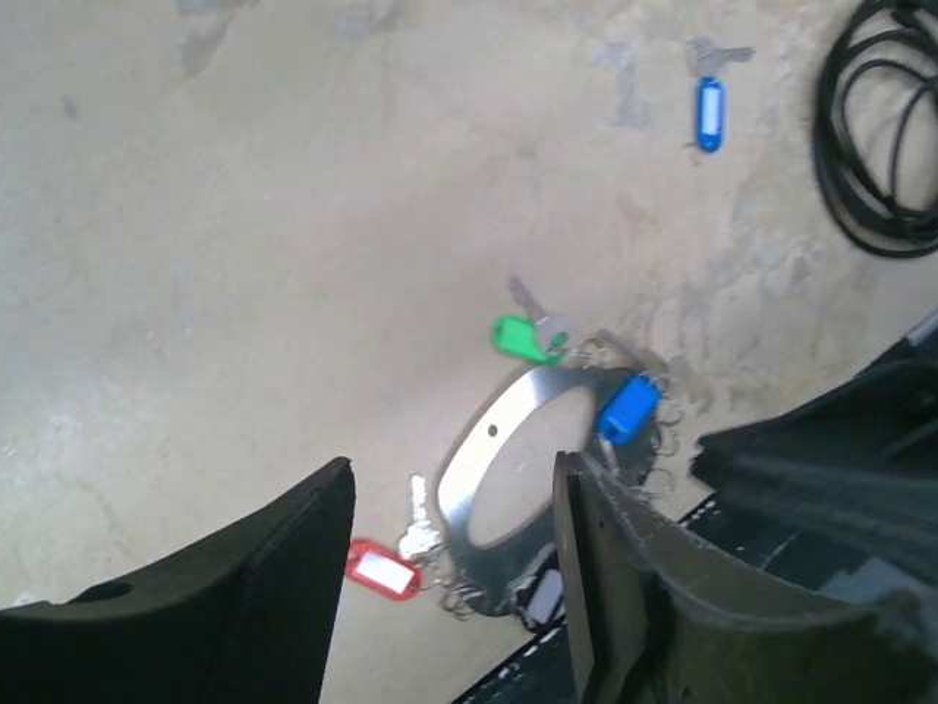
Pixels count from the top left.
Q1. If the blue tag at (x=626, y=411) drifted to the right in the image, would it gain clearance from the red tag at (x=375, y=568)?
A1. Yes.

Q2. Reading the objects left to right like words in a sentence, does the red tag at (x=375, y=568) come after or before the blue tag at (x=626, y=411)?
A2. Before.

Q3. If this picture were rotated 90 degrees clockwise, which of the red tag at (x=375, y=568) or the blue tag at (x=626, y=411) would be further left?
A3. The red tag.

